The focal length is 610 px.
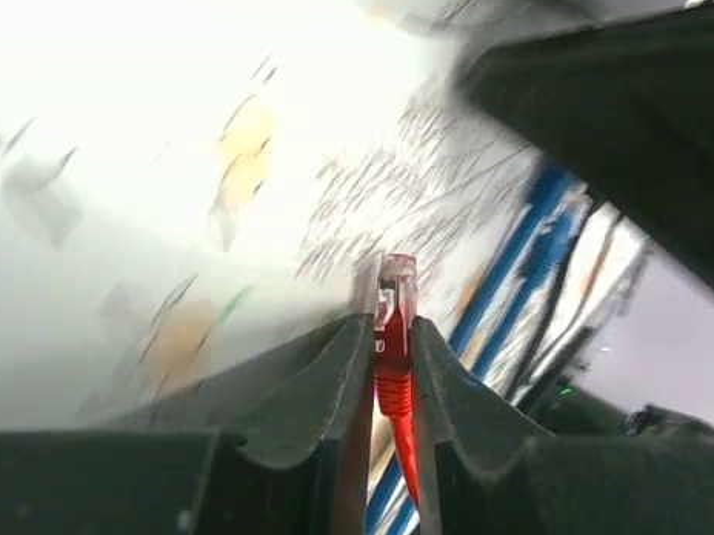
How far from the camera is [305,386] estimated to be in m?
0.098

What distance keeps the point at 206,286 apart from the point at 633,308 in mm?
697

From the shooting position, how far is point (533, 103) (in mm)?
136

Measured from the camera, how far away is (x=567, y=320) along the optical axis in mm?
399

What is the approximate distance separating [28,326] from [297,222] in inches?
1.93

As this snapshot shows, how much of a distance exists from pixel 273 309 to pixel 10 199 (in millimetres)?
57

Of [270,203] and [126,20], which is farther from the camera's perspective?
[270,203]

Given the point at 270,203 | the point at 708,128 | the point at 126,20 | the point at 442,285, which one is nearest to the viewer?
the point at 126,20

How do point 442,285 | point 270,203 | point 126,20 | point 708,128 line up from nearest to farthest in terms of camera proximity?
1. point 126,20
2. point 270,203
3. point 708,128
4. point 442,285

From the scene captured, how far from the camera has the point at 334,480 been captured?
2.69 inches

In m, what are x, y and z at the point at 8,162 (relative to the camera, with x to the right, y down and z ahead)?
(-0.038, -0.011, 0.067)

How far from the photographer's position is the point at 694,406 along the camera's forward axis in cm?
68.3

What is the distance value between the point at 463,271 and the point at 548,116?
0.071m

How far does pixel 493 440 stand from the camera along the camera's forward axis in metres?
0.074

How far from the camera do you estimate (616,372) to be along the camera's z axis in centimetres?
73.6

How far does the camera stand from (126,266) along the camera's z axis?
8.6cm

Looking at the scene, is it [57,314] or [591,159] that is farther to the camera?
[591,159]

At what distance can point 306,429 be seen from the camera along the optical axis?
0.080m

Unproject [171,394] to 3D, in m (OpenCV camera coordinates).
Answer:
(-0.032, 0.022, 0.106)

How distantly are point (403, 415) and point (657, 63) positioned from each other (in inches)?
4.00

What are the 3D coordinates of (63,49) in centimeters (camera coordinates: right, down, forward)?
(-3.1, -2.3, 6.6)

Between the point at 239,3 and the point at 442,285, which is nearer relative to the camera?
the point at 239,3
